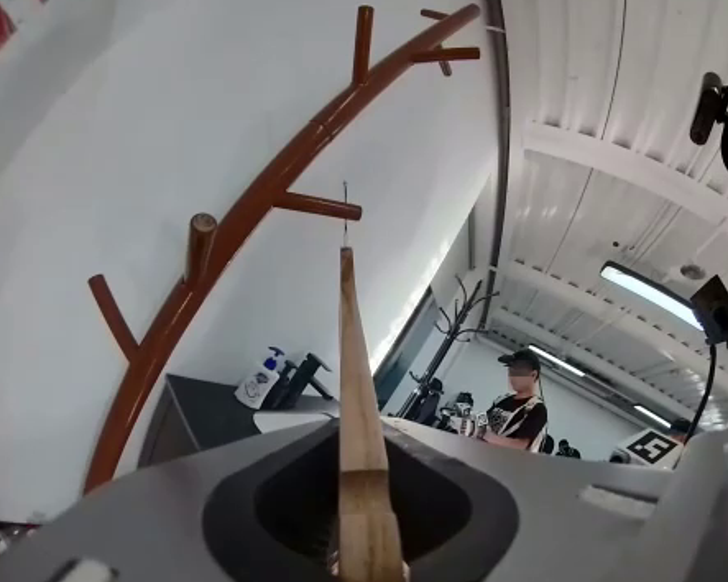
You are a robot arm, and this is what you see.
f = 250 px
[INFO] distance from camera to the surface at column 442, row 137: 0.928 metres
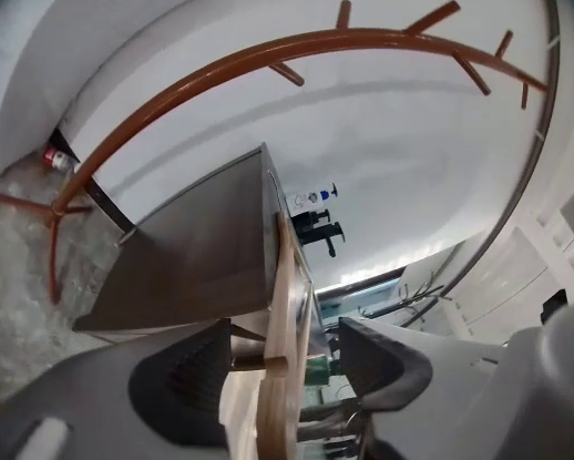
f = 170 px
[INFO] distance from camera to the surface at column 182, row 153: 0.457 metres
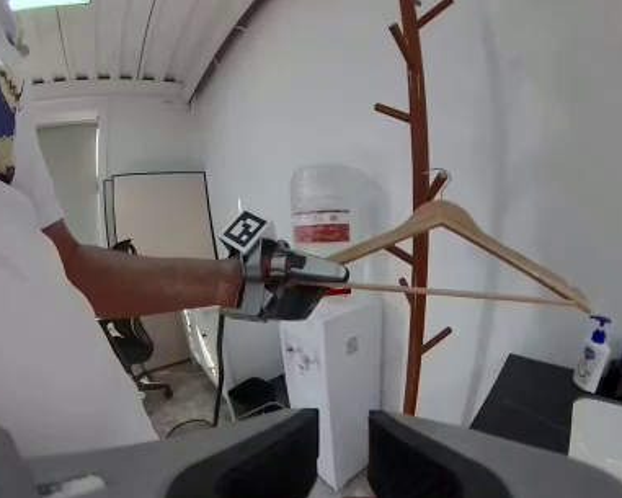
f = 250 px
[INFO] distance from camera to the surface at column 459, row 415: 0.623 metres
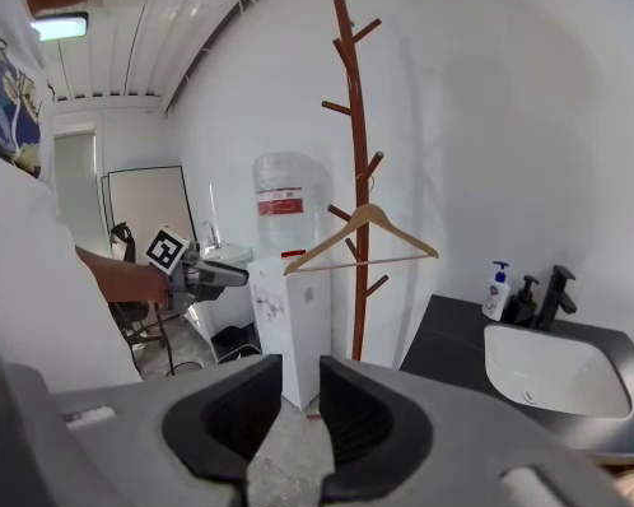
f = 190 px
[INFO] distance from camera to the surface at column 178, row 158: 2.087 metres
